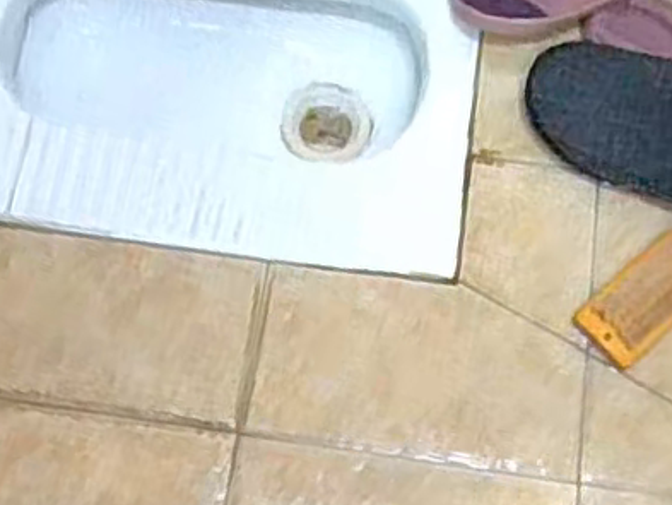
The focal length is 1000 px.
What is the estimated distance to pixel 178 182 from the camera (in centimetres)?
94.7

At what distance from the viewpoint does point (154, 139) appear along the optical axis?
0.960 metres

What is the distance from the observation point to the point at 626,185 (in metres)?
0.937

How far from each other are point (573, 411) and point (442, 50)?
37.3cm

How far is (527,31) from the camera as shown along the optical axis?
96.7 cm

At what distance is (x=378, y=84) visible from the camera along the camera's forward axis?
1.118 meters

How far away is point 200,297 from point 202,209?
89mm

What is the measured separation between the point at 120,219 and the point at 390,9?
13.86 inches

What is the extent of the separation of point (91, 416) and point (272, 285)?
0.655 ft

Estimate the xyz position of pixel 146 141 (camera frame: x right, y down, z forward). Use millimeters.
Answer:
(-183, -107, 959)

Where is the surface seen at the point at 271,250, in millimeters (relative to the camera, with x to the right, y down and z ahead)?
(-62, -1, 936)

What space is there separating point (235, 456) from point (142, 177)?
0.280 meters

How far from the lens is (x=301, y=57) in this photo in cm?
113.0

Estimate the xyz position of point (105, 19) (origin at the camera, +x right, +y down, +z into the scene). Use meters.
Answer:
(-0.238, -0.239, 1.027)

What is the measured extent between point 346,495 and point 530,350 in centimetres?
21.0

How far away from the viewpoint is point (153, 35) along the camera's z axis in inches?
41.16

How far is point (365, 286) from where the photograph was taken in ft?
3.022

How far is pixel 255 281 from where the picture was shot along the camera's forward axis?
91.4 centimetres
